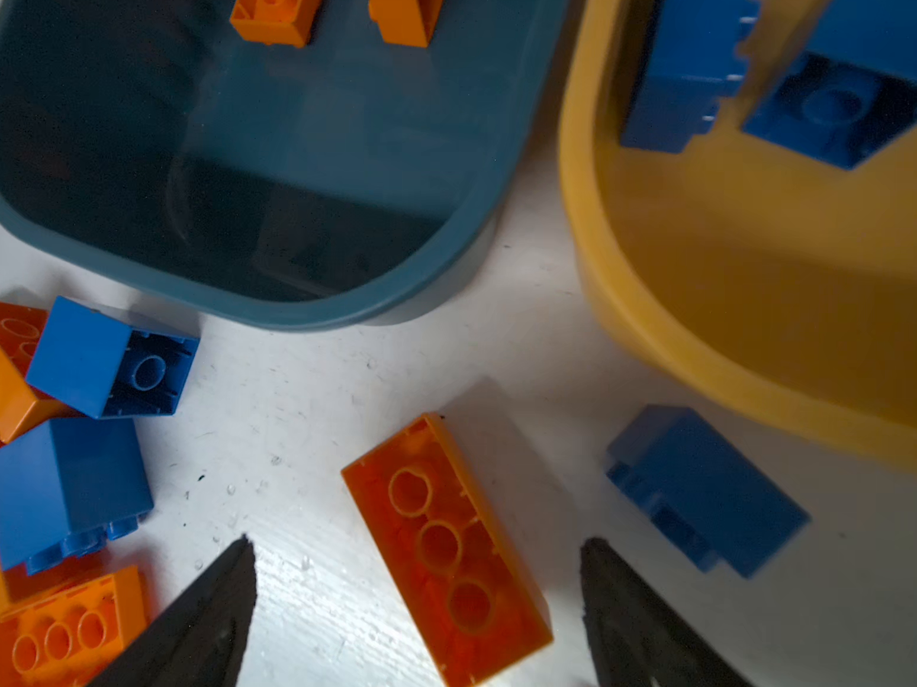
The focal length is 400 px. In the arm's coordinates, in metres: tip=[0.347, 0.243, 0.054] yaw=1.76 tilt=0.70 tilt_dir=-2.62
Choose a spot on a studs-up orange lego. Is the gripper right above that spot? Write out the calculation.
Studs-up orange lego: at (470, 592)
Going straight down, the gripper lands at: (435, 531)
Gap right in the image ≈ 0.010 m
Gap up in the image ≈ -0.014 m
Image right, in the arm's axes = (cos(yaw), sin(yaw)) = (cos(1.76), sin(1.76)) = (-0.188, 0.982)
Image up, in the arm's axes = (-sin(yaw), cos(yaw)) = (-0.982, -0.188)
Move = gap right × image right + gap up × image up = 0.010 × (-0.188, 0.982) + (-0.014) × (-0.982, -0.188) = (0.012, 0.012) m
Goal = tip + move = (0.347, 0.243) + (0.012, 0.012) = (0.359, 0.255) m
Length of the move = √(0.012² + 0.012²) = 0.017 m
Lined up (within 0.02 m)? 0.017 < 0.02, so yes
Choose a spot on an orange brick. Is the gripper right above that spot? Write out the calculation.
Orange brick: at (12, 589)
Going straight down, the gripper lands at: (435, 531)
Gap right in the image ≈ -0.144 m
Gap up in the image ≈ -0.022 m
Image right, in the arm's axes = (cos(yaw), sin(yaw)) = (cos(1.76), sin(1.76)) = (-0.188, 0.982)
Image up, in the arm's axes = (-sin(yaw), cos(yaw)) = (-0.982, -0.188)
Move = gap right × image right + gap up × image up = -0.144 × (-0.188, 0.982) + (-0.022) × (-0.982, -0.188) = (0.049, -0.137) m
Goal = tip + move = (0.347, 0.243) + (0.049, -0.137) = (0.396, 0.106) m
Length of the move = √(0.049² + (-0.137)²) = 0.145 m
Lined up (within 0.02 m)? 0.145 ≥ 0.02, so no
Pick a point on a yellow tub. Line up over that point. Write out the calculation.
Yellow tub: at (782, 276)
Going straight down, the gripper lands at: (435, 531)
Gap right in the image ≈ 0.103 m
Gap up in the image ≈ 0.069 m
Image right, in the arm's axes = (cos(yaw), sin(yaw)) = (cos(1.76), sin(1.76)) = (-0.188, 0.982)
Image up, in the arm's axes = (-sin(yaw), cos(yaw)) = (-0.982, -0.188)
Move = gap right × image right + gap up × image up = 0.103 × (-0.188, 0.982) + 0.069 × (-0.982, -0.188) = (-0.087, 0.088) m
Goal = tip + move = (0.347, 0.243) + (-0.087, 0.088) = (0.260, 0.331) m
Length of the move = √((-0.087)² + 0.088²) = 0.124 m
Already lined up (within 0.02 m)? 0.124 ≥ 0.02, so no
